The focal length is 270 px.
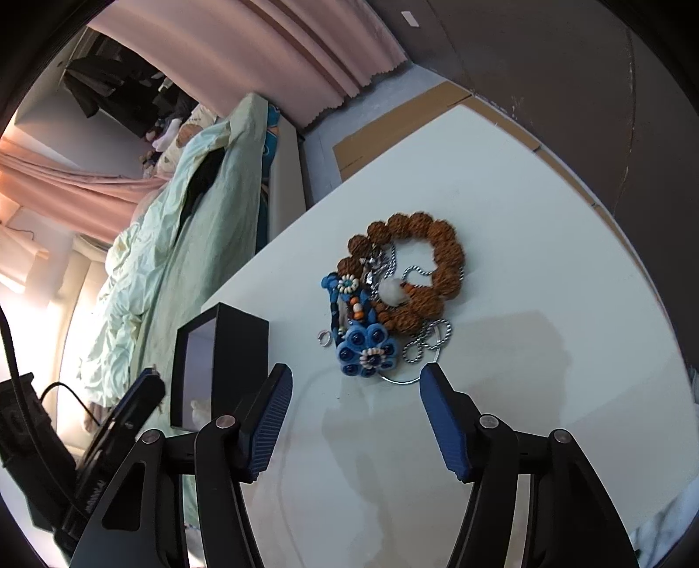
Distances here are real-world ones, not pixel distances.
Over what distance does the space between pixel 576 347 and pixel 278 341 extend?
0.759 feet

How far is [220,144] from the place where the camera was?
660mm

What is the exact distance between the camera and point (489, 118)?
0.689 meters

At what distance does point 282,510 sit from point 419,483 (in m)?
0.128

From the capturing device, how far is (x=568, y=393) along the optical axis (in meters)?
0.099

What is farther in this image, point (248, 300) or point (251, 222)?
point (251, 222)

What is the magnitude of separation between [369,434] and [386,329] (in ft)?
0.233

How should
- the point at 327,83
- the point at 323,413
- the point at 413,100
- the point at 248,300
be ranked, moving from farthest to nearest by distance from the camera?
1. the point at 327,83
2. the point at 413,100
3. the point at 248,300
4. the point at 323,413

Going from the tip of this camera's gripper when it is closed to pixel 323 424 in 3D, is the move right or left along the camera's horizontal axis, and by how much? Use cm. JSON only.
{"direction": "left", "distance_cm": 2.3}

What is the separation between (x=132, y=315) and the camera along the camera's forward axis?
26.33 inches

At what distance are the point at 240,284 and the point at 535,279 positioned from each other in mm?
310

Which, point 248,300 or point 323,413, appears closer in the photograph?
point 323,413

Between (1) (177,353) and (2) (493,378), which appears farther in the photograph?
(1) (177,353)

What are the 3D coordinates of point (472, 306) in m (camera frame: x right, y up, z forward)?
(0.071, -0.004, 0.150)

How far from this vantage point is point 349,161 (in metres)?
1.040

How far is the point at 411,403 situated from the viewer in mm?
153

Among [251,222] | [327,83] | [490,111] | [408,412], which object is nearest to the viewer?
[408,412]

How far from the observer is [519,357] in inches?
4.86

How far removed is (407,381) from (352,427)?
5.1 centimetres

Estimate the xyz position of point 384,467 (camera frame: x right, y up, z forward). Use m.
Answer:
(0.020, -0.105, 0.146)

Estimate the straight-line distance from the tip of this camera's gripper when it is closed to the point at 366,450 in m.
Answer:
0.068

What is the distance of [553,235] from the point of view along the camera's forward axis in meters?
0.127

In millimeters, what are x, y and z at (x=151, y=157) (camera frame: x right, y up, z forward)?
(-1678, 1187, 1535)

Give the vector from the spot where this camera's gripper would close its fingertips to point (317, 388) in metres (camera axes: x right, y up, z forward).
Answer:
(-0.029, -0.030, 0.068)

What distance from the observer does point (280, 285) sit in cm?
26.6

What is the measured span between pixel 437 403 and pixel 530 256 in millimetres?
109

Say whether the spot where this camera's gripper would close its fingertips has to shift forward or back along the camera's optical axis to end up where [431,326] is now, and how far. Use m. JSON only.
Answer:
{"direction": "forward", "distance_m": 0.029}
